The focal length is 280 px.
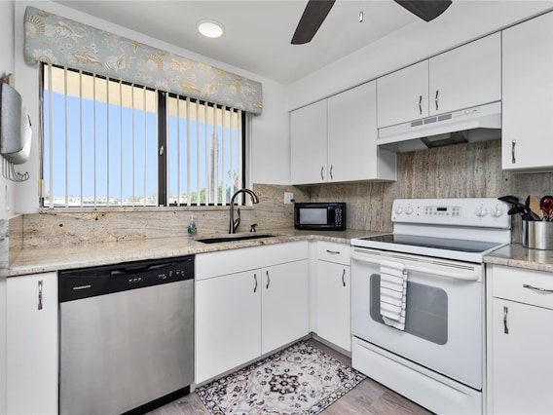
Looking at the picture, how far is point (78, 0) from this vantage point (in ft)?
5.93

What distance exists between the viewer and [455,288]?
1460mm

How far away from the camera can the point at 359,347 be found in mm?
1941

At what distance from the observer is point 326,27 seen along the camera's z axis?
2.01 meters

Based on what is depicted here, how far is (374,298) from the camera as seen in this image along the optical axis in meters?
1.85

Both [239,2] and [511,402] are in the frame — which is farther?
[239,2]

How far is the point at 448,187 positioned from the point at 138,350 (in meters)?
2.33

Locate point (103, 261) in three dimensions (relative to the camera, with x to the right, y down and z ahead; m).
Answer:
(-0.86, 0.27, 1.43)

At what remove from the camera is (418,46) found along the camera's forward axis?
190 centimetres

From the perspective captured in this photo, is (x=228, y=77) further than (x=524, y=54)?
Yes

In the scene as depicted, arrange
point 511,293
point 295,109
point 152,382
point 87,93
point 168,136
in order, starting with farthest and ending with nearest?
point 295,109 > point 168,136 > point 87,93 > point 152,382 > point 511,293

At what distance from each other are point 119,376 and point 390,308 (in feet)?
5.11

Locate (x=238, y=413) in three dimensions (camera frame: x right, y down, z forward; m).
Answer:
(-0.22, 1.17, 1.59)

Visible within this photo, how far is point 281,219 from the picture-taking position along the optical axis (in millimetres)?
3020

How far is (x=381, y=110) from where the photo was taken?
7.12 feet

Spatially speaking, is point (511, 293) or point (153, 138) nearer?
point (511, 293)

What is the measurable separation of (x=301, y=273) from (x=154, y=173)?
1429 mm

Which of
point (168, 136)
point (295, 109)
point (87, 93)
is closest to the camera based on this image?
point (87, 93)

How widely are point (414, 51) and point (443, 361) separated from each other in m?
2.00

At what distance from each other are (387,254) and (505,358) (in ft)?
2.42

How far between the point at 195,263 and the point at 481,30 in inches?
87.4

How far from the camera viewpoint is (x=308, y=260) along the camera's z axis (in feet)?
7.68

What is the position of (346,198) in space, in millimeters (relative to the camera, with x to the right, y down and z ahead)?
(724, -96, 2850)
